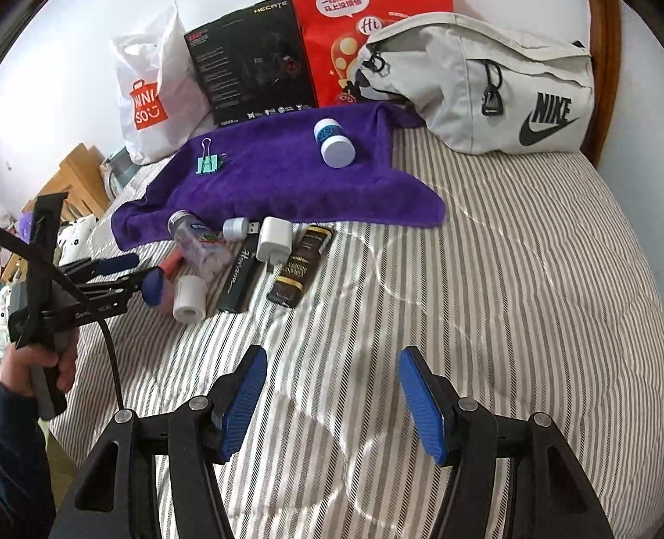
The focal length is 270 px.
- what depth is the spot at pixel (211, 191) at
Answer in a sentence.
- The photo places the spot at pixel (211, 191) at a depth of 319 mm.
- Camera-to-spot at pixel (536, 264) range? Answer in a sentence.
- From the lens, the spot at pixel (536, 264) is about 183 mm away.
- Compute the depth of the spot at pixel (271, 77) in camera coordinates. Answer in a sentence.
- The distance from the camera to the spot at pixel (271, 77) is 370 mm.
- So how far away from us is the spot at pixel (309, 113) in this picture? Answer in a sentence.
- The distance between the lens and the spot at pixel (309, 113) is 346 mm.
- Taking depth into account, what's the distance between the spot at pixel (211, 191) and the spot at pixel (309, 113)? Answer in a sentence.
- The Euclidean distance from the spot at pixel (211, 191) to the spot at pixel (309, 113) measures 178 mm.
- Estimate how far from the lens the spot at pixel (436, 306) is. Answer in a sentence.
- The camera sees the spot at pixel (436, 306) at a depth of 180 mm.
